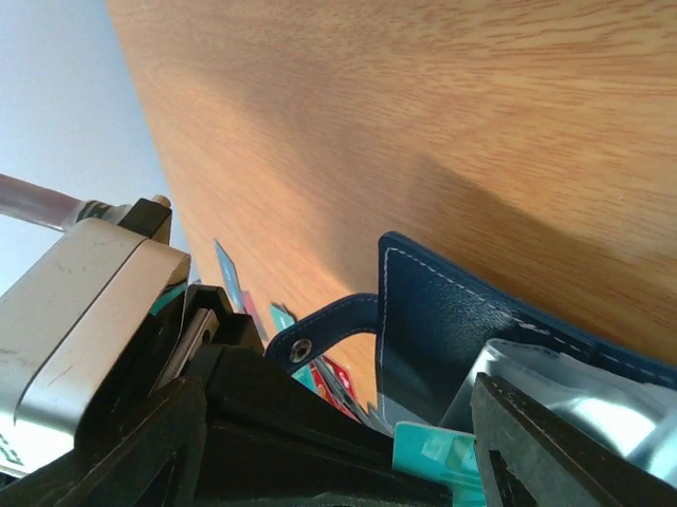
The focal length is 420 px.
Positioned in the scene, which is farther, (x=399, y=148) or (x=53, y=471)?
(x=399, y=148)

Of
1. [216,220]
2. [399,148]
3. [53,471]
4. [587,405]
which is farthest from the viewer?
[216,220]

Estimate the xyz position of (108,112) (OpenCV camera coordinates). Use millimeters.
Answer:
(-315, -192, 572)

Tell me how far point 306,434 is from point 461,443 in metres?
0.044

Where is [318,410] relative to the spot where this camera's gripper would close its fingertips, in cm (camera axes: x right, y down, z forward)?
(-0.6, 1.5, 3.1)

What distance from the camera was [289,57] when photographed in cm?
16.5

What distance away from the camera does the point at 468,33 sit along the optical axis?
93 mm

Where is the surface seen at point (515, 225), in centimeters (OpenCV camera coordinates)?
(4.5, -0.6, 10.3)

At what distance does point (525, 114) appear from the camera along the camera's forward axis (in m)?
0.089

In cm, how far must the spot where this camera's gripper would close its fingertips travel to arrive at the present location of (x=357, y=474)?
3.7

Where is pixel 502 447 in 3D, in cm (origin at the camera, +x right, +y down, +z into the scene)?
(3.2, 3.7, 7.8)

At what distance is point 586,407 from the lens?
0.275 ft

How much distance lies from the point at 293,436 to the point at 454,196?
0.083 m

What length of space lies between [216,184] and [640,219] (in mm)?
314

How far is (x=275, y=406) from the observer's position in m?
0.124

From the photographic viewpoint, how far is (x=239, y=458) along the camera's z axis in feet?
0.368

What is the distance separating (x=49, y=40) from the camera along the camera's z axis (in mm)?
509

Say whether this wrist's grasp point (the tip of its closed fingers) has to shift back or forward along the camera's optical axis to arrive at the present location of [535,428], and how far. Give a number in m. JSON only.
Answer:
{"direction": "back", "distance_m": 0.029}

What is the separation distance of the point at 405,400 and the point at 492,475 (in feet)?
0.227

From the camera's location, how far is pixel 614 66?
0.235 ft

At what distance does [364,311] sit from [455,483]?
5.8 cm

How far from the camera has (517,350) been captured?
9.5 cm

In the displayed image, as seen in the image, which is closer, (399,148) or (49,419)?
(49,419)

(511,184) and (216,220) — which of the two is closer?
(511,184)

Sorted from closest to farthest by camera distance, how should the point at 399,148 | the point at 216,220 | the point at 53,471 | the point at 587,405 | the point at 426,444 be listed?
the point at 53,471
the point at 587,405
the point at 426,444
the point at 399,148
the point at 216,220

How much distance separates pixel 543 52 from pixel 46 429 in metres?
0.111

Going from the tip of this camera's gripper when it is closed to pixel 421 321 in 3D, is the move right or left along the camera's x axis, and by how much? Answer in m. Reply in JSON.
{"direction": "right", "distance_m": 0.024}
